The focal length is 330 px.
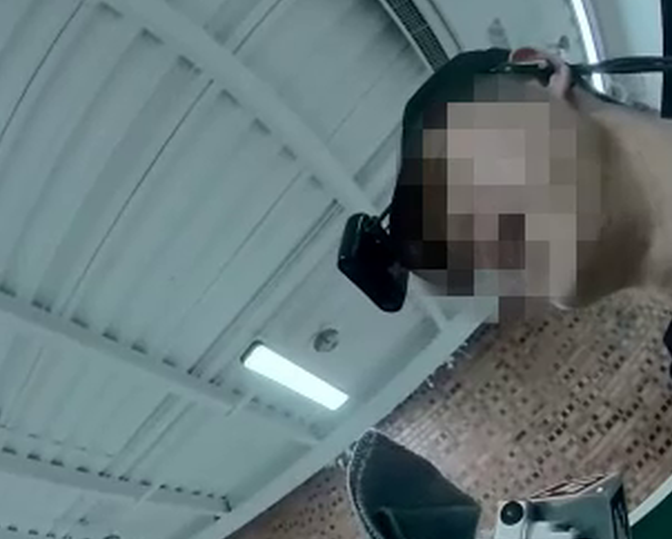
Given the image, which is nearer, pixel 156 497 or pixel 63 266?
pixel 63 266

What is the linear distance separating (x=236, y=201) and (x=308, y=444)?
2.624 m

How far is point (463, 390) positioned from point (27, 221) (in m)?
3.766

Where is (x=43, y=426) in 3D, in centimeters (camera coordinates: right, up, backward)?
(-218.5, -111.0, -169.6)

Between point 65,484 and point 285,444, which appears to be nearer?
point 65,484

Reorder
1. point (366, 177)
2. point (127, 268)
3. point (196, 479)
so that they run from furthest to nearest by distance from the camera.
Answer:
point (196, 479)
point (366, 177)
point (127, 268)

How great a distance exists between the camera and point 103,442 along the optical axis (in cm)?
209.4

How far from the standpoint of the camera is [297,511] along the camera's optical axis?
3.014 metres

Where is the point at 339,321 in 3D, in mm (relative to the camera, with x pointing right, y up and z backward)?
(37, -434, -2972)

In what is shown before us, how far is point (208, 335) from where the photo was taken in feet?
7.506

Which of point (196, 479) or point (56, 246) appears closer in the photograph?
point (56, 246)

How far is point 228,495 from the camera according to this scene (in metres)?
3.450

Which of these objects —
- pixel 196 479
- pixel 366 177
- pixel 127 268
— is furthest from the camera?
pixel 196 479

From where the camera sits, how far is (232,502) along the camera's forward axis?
3.405 m

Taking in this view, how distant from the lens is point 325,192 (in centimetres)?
237.5

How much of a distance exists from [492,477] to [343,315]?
1.898 meters

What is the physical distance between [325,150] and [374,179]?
1.547ft

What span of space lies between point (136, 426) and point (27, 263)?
1665 millimetres

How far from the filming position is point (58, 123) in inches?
51.97

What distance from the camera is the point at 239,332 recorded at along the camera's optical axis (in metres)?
2.439

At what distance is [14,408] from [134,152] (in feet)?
6.640

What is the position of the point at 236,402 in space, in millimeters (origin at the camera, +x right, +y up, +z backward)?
(-774, -1084, -2584)

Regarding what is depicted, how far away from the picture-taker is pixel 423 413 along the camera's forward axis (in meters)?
3.335
